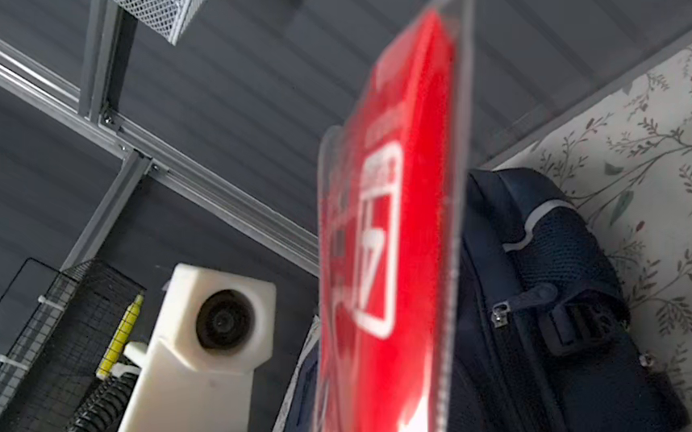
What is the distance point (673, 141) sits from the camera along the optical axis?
40.7 centimetres

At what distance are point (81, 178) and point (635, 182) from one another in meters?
0.810

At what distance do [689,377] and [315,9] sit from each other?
19.85 inches

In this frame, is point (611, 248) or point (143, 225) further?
point (143, 225)

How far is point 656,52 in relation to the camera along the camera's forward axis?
0.513 m

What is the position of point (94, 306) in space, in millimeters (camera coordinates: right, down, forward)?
(-371, 131, 828)

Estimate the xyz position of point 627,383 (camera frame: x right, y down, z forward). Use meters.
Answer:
(0.154, 0.086, 0.277)

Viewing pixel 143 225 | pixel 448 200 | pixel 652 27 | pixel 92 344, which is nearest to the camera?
pixel 448 200

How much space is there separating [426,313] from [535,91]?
1.930 feet

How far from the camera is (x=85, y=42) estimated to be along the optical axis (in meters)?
0.833

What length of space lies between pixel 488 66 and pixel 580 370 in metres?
0.388

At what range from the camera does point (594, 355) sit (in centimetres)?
29.4

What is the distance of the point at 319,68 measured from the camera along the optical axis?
696 millimetres

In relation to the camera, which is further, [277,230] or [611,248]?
[277,230]

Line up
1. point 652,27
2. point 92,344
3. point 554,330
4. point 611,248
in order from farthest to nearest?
point 92,344, point 652,27, point 611,248, point 554,330

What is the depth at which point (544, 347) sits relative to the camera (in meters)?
0.309

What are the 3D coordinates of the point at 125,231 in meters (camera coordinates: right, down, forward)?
(-0.354, 0.030, 0.913)

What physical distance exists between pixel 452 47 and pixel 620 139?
46.0cm

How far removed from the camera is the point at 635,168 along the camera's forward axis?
428mm

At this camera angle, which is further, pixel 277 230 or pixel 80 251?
pixel 277 230

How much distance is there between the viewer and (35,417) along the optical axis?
74.8 centimetres

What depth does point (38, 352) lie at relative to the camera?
0.771 meters

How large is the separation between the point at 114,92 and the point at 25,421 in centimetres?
47.1
